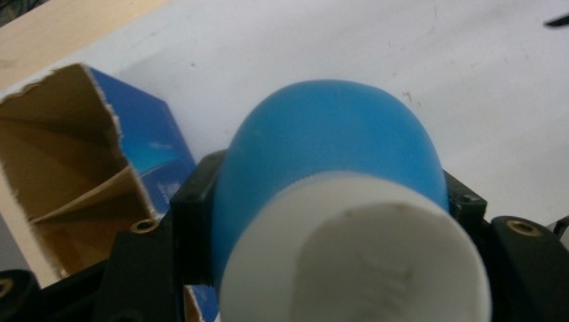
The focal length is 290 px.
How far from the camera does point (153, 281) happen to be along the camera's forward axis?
0.06 metres

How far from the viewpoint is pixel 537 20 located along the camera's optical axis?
38.0cm

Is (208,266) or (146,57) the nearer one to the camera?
(208,266)

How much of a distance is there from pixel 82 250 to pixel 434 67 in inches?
18.01

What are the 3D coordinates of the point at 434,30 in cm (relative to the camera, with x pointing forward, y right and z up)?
(38.5, 19.9, 17.4)

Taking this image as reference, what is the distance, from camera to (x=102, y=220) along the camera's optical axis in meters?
0.32

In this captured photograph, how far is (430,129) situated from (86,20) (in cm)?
49.8

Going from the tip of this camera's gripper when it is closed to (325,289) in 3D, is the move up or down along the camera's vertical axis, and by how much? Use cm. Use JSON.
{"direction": "down", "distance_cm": 1.6}

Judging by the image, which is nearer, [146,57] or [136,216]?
[136,216]

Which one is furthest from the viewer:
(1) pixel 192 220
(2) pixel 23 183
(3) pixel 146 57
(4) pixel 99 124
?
(3) pixel 146 57

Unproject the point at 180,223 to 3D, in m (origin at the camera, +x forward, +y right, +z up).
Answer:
(0.078, -0.028, -0.017)

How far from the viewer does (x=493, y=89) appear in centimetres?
38.5

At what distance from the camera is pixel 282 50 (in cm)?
39.1

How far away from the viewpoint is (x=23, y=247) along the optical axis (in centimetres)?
43.1

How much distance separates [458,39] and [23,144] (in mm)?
507

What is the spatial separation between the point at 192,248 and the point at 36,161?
0.28 m

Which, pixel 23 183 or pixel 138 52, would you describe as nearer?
pixel 23 183

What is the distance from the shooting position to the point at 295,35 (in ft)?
1.28

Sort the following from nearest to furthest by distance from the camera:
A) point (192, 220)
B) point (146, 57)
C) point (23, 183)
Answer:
point (192, 220)
point (23, 183)
point (146, 57)

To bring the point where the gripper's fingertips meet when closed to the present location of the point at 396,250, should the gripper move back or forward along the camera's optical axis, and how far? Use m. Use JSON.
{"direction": "back", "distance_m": 0.059}

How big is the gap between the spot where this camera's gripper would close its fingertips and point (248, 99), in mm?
301

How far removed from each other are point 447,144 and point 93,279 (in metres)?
0.42

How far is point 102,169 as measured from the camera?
0.36 m

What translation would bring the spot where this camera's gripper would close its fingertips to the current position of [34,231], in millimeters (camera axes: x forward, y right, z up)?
(125, -217, -51)

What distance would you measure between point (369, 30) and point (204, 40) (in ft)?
0.73

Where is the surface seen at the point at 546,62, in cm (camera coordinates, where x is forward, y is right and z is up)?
(38.1, 34.5, 13.0)

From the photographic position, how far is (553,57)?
0.38 meters
